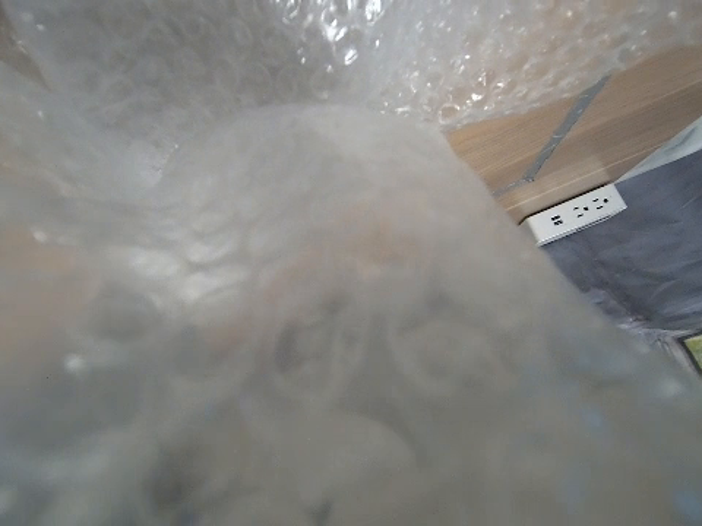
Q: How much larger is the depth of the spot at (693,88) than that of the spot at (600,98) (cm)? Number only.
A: 5.7
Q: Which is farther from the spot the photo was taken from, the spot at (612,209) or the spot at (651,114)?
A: spot at (612,209)
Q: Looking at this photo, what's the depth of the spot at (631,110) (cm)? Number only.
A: 33.1
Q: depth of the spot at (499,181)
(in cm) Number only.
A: 37.7
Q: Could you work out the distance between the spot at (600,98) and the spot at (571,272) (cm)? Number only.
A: 40.0
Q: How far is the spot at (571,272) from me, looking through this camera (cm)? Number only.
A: 61.5
